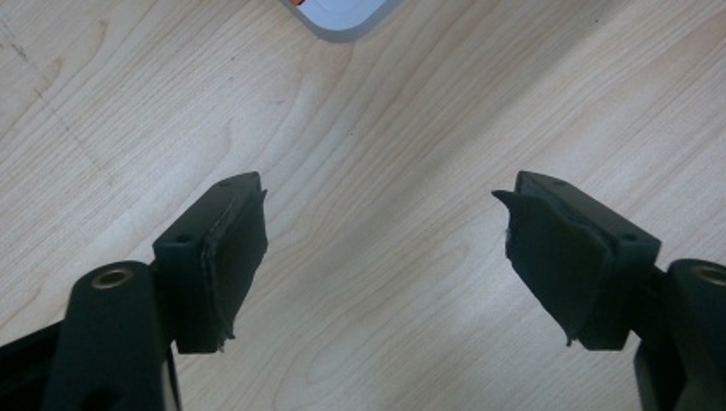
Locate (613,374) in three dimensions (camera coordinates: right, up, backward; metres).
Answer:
(0.120, -0.081, -0.177)

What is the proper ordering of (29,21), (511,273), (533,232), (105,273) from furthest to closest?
(29,21) > (511,273) > (533,232) > (105,273)

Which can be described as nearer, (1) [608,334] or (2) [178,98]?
(1) [608,334]

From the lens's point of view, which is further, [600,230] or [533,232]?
[533,232]

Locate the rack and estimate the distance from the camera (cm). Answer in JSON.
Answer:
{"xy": [343, 17], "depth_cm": 19.3}

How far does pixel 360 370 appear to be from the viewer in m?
0.184

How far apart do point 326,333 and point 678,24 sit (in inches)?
9.50

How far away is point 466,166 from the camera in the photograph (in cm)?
19.1

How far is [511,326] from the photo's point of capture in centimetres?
18.2

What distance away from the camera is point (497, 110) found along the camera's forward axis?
0.633 ft

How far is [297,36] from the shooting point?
0.668 ft

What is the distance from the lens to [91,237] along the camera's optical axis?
20.0 cm

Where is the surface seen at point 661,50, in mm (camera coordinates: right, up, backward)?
(154, 80, -191)

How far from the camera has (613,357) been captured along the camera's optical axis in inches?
6.98

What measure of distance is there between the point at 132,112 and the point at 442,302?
0.196 m

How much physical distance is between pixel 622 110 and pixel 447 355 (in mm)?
153

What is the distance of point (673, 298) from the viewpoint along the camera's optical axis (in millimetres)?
64

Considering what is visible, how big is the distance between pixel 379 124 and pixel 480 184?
61mm
